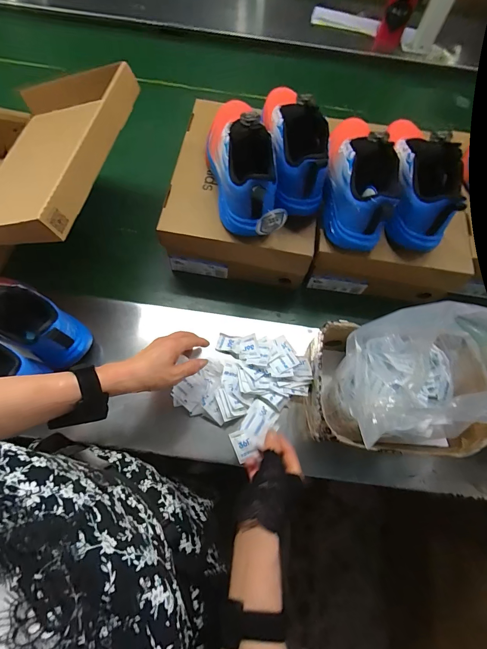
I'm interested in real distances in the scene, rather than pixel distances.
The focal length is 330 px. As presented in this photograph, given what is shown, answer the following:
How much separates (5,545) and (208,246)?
434mm

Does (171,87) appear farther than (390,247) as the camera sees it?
Yes

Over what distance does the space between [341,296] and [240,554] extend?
0.476 meters

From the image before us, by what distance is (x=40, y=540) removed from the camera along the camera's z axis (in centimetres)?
18.9

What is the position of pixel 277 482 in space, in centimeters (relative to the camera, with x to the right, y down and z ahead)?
(3.8, 17.9, 36.8)

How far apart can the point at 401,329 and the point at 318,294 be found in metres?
0.207

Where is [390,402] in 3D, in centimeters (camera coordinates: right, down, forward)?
(19.2, 10.1, 42.6)

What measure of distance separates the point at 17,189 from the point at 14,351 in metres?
0.348

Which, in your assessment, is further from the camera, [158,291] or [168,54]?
[168,54]

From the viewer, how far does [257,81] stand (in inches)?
40.25

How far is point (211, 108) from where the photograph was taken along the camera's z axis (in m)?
0.611

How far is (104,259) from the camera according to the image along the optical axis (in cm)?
62.4

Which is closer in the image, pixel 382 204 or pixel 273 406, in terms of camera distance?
pixel 382 204

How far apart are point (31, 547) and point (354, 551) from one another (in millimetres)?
1071

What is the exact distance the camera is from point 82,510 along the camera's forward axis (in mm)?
223

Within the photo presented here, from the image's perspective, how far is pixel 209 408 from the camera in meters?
0.499

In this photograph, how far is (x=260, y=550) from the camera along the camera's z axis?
327mm

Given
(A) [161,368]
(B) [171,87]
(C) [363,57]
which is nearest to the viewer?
(A) [161,368]

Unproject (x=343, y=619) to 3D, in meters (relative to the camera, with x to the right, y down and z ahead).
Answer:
(0.278, 0.824, 0.911)

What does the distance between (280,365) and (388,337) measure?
166 mm

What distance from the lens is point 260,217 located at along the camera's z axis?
451mm

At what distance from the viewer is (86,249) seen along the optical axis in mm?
617

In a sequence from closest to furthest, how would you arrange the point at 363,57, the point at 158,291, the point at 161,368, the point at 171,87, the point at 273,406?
the point at 161,368, the point at 273,406, the point at 158,291, the point at 171,87, the point at 363,57
